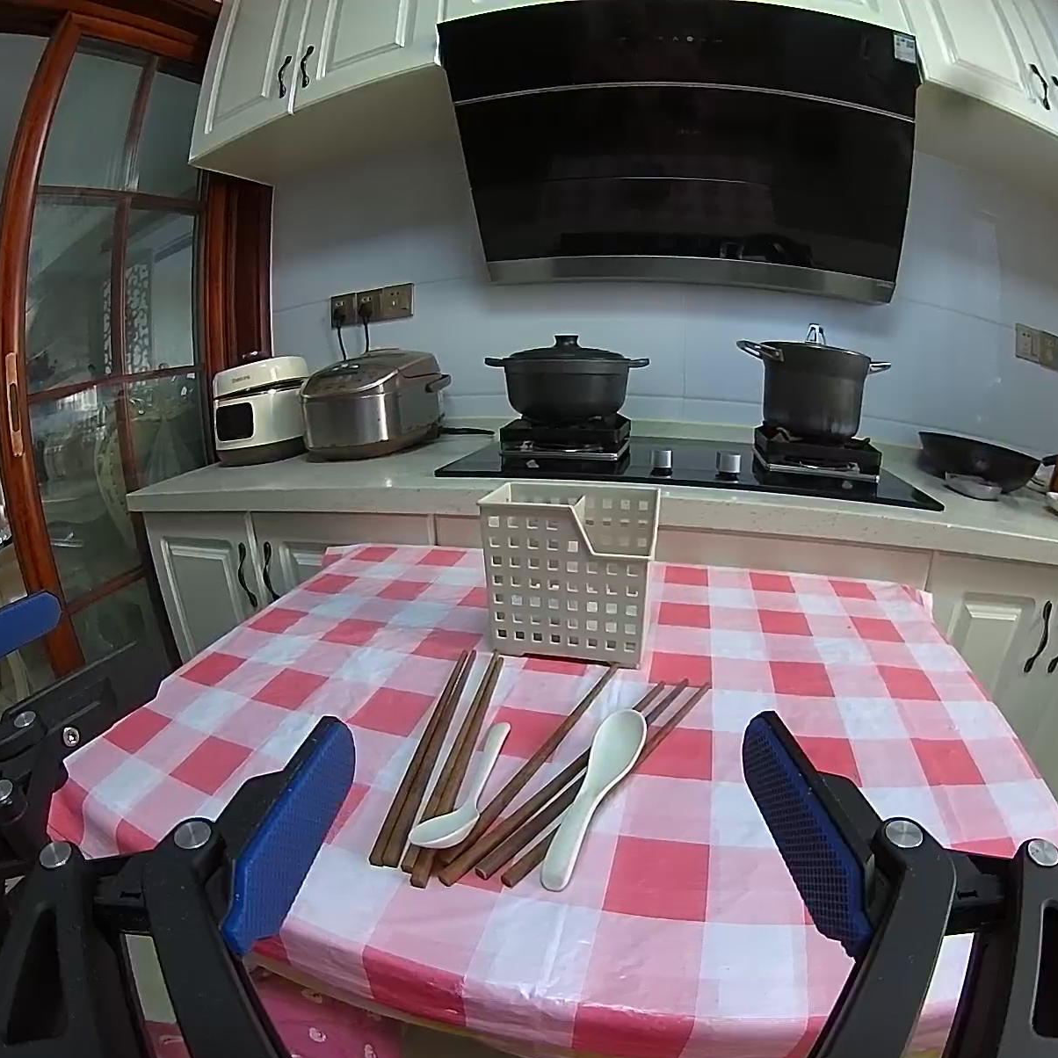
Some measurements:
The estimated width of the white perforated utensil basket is 0.14 m.
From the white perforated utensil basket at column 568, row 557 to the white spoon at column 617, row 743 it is 0.16 m.
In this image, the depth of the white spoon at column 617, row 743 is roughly 0.36 m.
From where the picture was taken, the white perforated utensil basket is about 0.45 m away.
